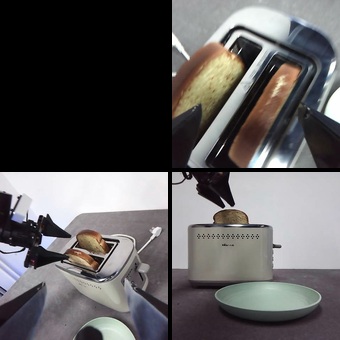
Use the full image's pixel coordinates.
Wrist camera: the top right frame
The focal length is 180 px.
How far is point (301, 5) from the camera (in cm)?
45.5
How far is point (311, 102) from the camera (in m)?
0.185
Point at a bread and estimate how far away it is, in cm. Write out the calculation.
Location: (264, 116)
Edge pixels: (253, 108), (274, 121)
Apparent size = √((274 - 253)² + (121 - 108)²) = 25 px
Actual size ≈ 2.1 cm
Depth = focal length · actual size / apparent size = 180 · 2.1 / 25 = 15.1 cm
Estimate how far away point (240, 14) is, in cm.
23.8
